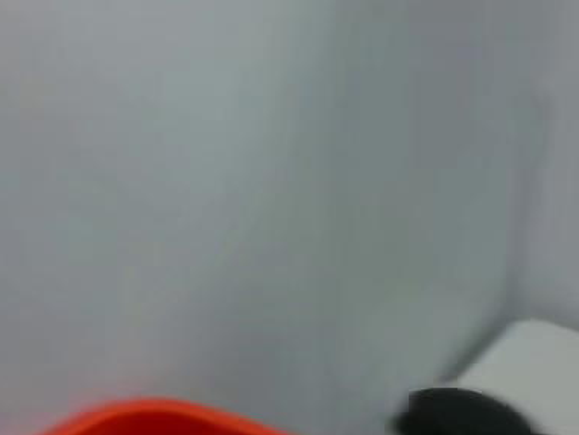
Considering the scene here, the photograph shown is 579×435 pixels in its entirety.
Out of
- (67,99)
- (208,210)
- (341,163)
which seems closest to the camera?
(67,99)

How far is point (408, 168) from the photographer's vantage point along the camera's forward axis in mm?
607

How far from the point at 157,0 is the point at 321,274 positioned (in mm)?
223

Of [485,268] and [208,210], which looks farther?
[485,268]

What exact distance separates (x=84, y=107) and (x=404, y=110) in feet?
0.92

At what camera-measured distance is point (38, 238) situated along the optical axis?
0.34 meters

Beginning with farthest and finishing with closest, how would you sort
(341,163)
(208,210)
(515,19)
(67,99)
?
(515,19), (341,163), (208,210), (67,99)

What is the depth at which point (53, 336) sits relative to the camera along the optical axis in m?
0.36

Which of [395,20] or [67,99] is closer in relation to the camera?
[67,99]

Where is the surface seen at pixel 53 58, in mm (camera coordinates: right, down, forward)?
(-84, -57, 327)

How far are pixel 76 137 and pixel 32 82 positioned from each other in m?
0.03

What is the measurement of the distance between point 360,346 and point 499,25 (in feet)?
0.83

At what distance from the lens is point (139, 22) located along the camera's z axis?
0.36m

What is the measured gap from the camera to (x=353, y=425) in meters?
0.63

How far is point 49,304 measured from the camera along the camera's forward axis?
355 millimetres

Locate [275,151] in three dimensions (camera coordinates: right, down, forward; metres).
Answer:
(-0.007, -0.033, 0.466)

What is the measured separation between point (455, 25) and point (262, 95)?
221mm

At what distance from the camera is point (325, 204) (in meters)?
0.52

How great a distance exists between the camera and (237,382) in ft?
1.60

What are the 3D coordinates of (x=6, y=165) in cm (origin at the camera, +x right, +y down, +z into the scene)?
(-9.9, -1.9, 32.0)

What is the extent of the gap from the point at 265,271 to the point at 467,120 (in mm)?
257

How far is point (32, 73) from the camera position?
0.32 m

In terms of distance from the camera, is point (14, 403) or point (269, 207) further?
point (269, 207)
